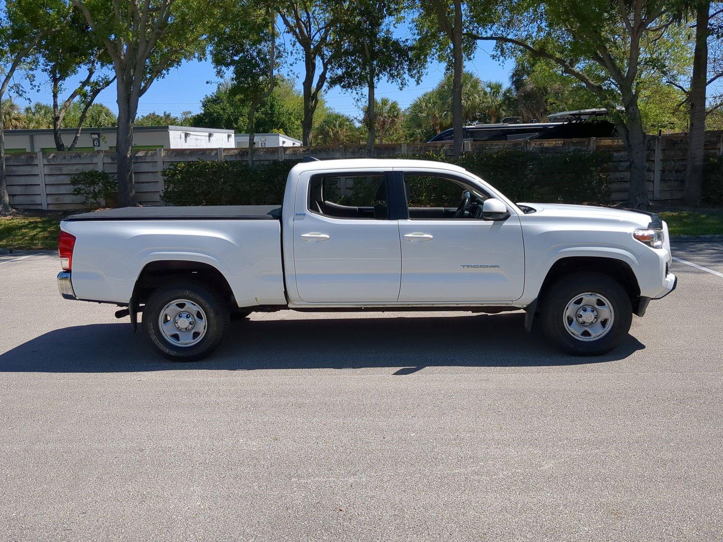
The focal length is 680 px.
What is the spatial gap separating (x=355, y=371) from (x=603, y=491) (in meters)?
2.71

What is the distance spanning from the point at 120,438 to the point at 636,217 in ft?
16.3

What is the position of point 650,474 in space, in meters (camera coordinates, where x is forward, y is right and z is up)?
(4.08, 1.72, -1.22)

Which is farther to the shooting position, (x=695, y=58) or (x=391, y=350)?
(x=695, y=58)

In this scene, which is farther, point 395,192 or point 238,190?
point 238,190

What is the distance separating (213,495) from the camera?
155 inches

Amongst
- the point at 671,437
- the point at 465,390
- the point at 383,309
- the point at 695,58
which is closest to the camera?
the point at 671,437

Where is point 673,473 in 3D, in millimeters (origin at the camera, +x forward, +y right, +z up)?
(4086, 1864, -1211)

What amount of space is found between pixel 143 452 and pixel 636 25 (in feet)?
52.5

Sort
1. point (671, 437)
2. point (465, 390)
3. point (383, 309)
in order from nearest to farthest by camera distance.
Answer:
1. point (671, 437)
2. point (465, 390)
3. point (383, 309)

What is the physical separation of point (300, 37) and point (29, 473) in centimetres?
1892

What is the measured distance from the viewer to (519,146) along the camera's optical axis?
1886 cm

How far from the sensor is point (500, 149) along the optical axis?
60.2 ft

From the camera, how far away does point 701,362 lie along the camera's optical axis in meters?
6.23

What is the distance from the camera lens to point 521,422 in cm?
490

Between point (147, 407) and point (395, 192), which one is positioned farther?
point (395, 192)

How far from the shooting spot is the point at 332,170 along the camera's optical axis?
6.64m

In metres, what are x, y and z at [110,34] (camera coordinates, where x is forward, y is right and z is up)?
(17.62, -6.46, 6.10)

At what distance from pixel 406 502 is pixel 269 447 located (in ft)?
3.83

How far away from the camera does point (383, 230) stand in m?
6.40

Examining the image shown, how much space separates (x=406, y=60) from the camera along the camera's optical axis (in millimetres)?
20109

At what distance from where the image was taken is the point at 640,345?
6859 mm

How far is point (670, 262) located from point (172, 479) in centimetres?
503
